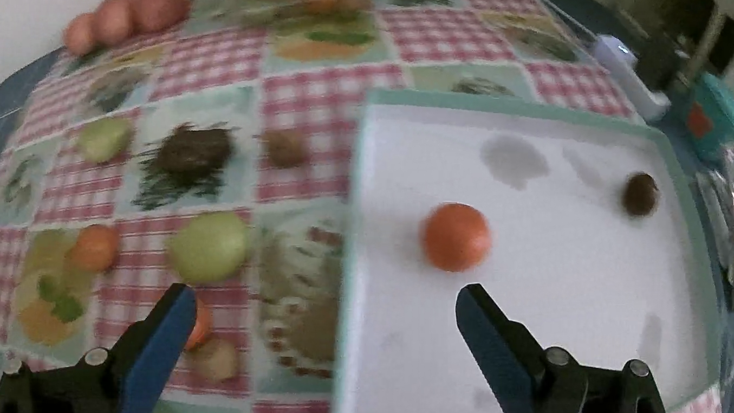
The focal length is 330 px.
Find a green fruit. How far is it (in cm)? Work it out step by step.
Position in the image: (209, 248)
Opposite edges: (195, 217), (227, 279)
Span in pixels = √((227 - 195)² + (279 - 217)²) = 70 px
Real span ≈ 4.0 cm
Distance from the camera = focal length · real span / span in pixels = 330 · 4.0 / 70 = 18.9 cm
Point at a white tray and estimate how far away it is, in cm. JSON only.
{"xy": [425, 364], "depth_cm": 15.9}
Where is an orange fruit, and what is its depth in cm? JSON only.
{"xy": [456, 237], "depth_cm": 16.2}
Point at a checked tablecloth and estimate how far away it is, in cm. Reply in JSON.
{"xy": [315, 94], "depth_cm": 26.8}
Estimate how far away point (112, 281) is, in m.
0.203
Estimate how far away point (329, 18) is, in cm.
33.3
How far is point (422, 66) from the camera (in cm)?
27.0
